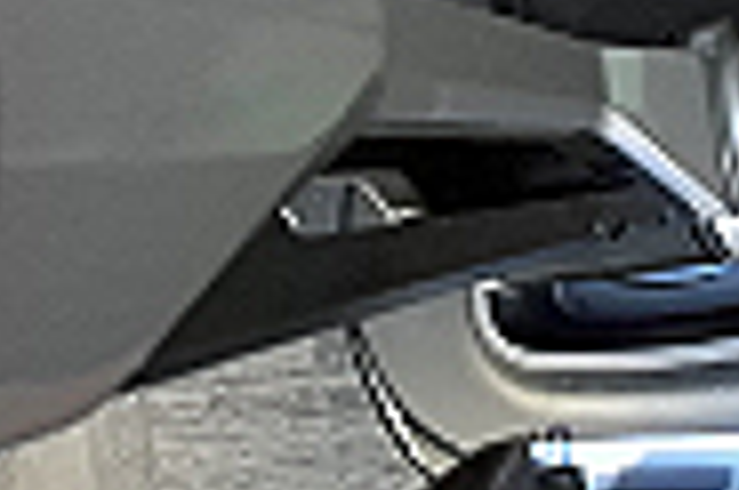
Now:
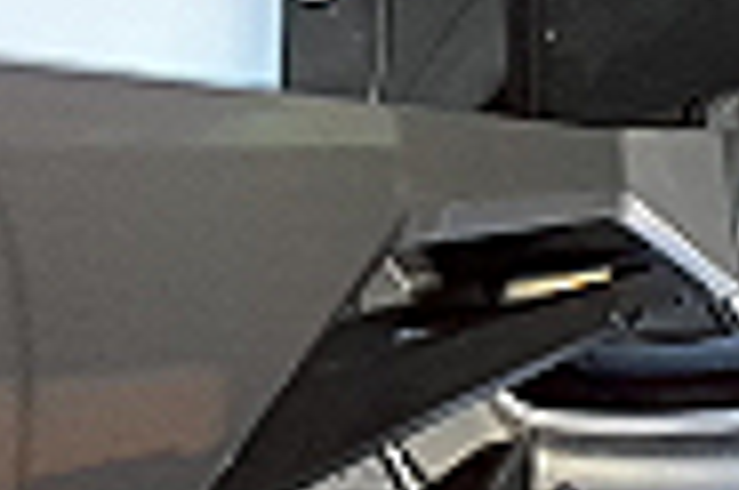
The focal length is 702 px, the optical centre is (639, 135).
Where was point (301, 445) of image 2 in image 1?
[280, 293]
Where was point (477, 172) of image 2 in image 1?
[452, 58]
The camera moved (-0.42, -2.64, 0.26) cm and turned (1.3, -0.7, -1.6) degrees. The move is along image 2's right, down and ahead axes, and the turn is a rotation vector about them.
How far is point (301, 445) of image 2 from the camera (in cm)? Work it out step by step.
Match in image 1: (280, 293)
Lens distortion: small
Corrected for the turn = (280, 293) rotated by (-1.3, 0.7, 1.6) degrees = (284, 299)
Parallax in y = 299 − 445 = -146 px
Pixels from centre = 299 − 135 = 164 px
Depth = (focal length × move down − pixels from centre × move ahead) ÷ parallax = (702 × (-2.64) − 164 × 0.26) ÷ (-146) = (-1853.28 − 42.64) ÷ (-146) = -1895.92 ÷ (-146) = 13.0 cm
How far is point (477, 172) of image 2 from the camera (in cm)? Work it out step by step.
Match in image 1: (452, 58)
Lens distortion: small
Corrected for the turn = (452, 58) rotated by (-1.3, 0.7, 1.6) degrees = (464, 69)
Parallax in y = 69 − 172 = -103 px
Pixels from centre = 69 − 135 = -66 px
Depth = (focal length × move down − pixels from centre × move ahead) ÷ parallax = (702 × (-2.64) − (-66) × 0.26) ÷ (-103) = (-1853.28 − (-17.16)) ÷ (-103) = -1836.12 ÷ (-103) = 17.8 cm
